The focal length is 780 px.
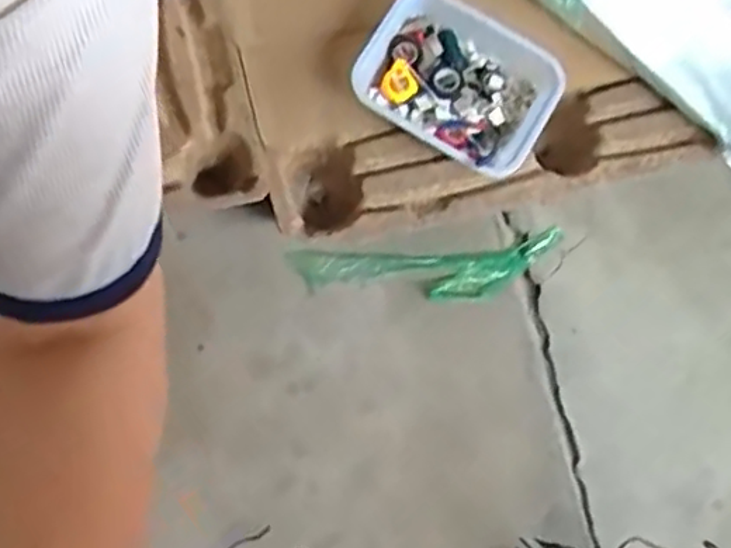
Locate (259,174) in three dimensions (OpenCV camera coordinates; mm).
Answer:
(-179, -167, 1316)

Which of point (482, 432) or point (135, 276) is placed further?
point (482, 432)

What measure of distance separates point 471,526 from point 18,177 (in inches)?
47.84

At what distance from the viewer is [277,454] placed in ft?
4.578

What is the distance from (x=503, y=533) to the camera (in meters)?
1.350

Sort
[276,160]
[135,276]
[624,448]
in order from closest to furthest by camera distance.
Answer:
[135,276]
[276,160]
[624,448]

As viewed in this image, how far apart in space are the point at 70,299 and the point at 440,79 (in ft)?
3.765

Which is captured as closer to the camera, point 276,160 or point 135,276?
point 135,276

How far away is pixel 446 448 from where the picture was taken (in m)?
1.405

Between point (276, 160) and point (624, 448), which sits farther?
point (624, 448)

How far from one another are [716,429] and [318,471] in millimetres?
761

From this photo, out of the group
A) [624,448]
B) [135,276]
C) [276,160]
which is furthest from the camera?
[624,448]

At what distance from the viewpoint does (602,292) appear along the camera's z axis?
4.930 feet

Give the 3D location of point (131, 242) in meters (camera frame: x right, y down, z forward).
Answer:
(-0.101, -0.014, 0.333)

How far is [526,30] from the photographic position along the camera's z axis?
1419mm

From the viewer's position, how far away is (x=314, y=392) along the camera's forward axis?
1415 mm

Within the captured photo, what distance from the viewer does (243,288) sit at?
4.686ft

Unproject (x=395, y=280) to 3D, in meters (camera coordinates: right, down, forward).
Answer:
(0.055, 0.012, 1.464)

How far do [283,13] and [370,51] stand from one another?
0.226 metres

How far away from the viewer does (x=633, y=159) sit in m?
1.428

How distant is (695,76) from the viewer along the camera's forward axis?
1.379 meters

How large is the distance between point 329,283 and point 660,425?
69.3 centimetres

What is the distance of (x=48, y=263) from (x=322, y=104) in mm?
1178
